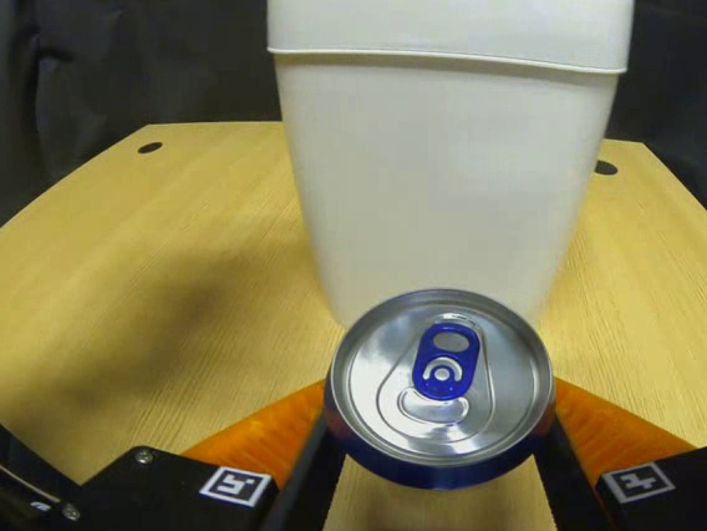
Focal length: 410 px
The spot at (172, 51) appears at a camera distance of 0.630 m.
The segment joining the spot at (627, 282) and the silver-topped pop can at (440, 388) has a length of 0.348 m.
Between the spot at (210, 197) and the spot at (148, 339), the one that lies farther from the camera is the spot at (210, 197).
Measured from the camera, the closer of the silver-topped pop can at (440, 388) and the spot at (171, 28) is the silver-topped pop can at (440, 388).
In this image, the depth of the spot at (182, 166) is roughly 0.610 m.
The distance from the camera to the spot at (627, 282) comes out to 0.336 m.
